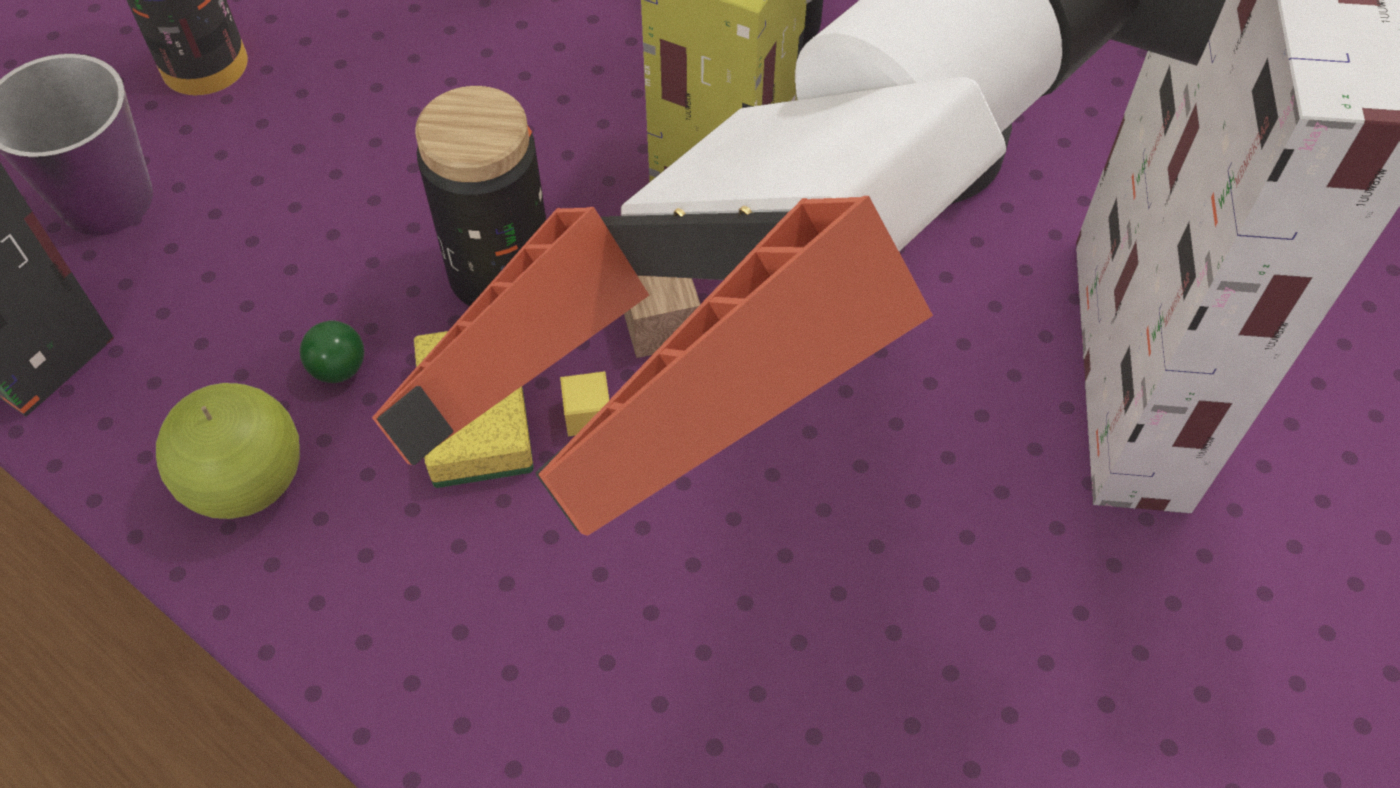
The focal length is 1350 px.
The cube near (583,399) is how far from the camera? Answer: 756 mm
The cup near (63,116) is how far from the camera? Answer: 841 mm
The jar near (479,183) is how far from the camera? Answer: 719 mm
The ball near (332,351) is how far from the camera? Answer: 764 mm
